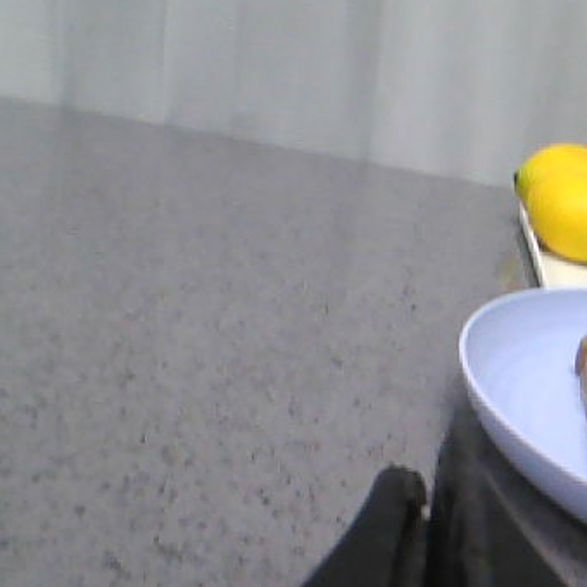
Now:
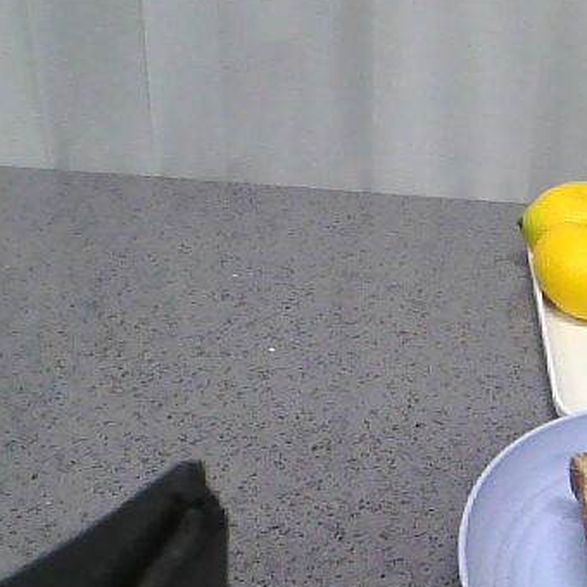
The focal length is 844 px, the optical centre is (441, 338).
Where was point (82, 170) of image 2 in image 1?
[88, 110]
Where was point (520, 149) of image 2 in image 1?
[515, 134]
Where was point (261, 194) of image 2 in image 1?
[262, 149]
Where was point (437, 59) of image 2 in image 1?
[445, 37]
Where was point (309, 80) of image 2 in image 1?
[322, 43]
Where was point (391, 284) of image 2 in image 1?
[387, 218]
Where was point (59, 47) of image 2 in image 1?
out of view
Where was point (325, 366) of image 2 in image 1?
[323, 260]
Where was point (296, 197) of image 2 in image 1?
[296, 155]
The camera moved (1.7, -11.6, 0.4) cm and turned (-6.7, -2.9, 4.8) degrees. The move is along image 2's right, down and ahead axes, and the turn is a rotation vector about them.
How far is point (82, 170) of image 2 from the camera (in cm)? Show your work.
Same point in image 1: (88, 110)
Lens distortion: small
Without the rotation = (88, 110) rotated by (6.7, 2.9, -4.8) degrees = (103, 36)
Parallax in y = 36 - 170 = -134 px
Pixels from centre = 36 - 338 = -302 px
Depth = (focal length * move down - pixels from centre * move ahead) / parallax = (844 * (-11.6) - (-302) * 0.4) / (-134) = (-9790.4 - (-120.8)) / (-134) = -9669.6 / (-134) = 72.2 cm
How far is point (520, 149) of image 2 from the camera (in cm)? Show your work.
Same point in image 1: (515, 134)
Lens distortion: small
Without the rotation = (515, 134) rotated by (6.7, 2.9, -4.8) degrees = (539, 17)
Parallax in y = 17 - 149 = -132 px
Pixels from centre = 17 - 338 = -321 px
Depth = (focal length * move down - pixels from centre * move ahead) / parallax = (844 * (-11.6) - (-321) * 0.4) / (-132) = (-9790.4 - (-128.4)) / (-132) = -9662 / (-132) = 73.2 cm
